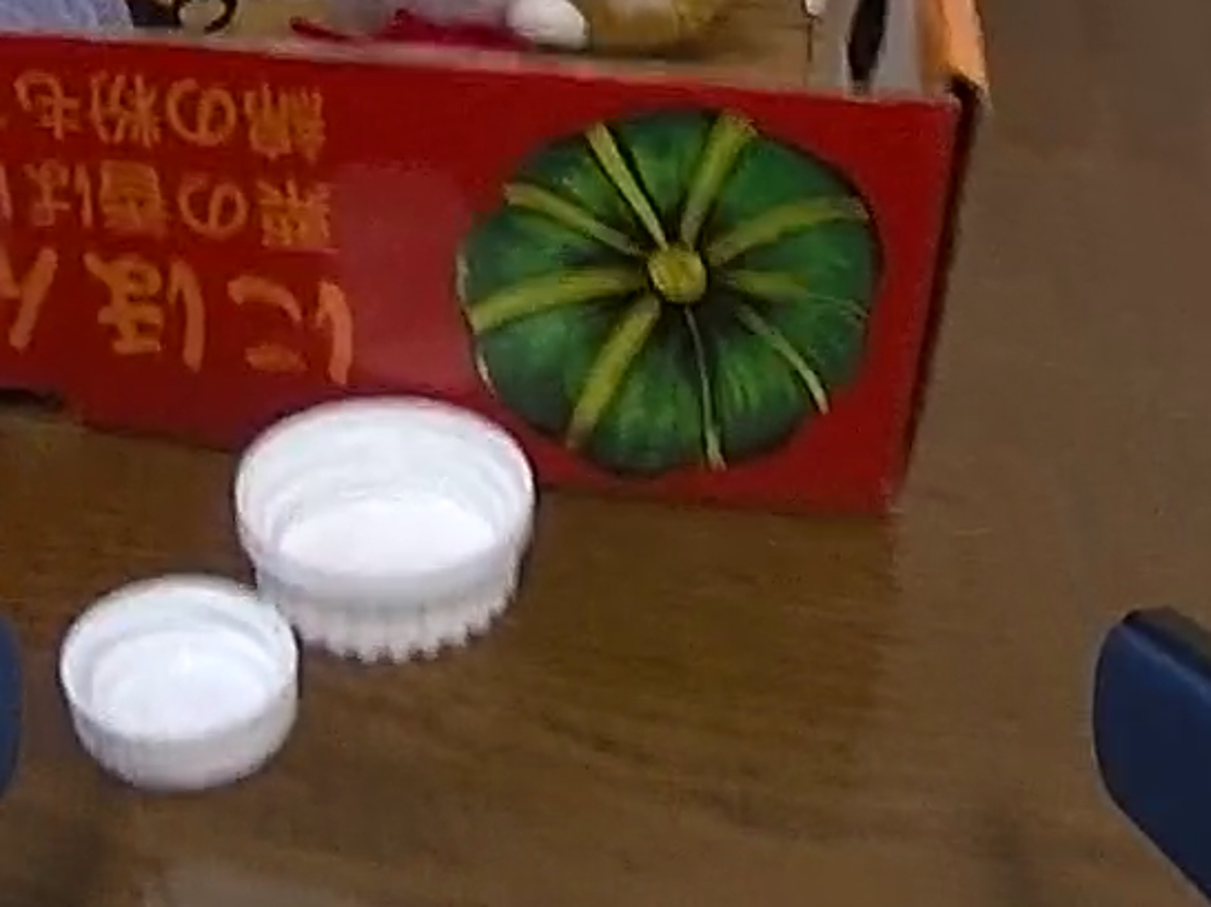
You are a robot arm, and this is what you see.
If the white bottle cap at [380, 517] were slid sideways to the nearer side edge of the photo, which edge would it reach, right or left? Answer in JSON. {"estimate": "left"}
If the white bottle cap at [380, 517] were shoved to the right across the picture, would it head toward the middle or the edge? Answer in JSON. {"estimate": "the middle"}
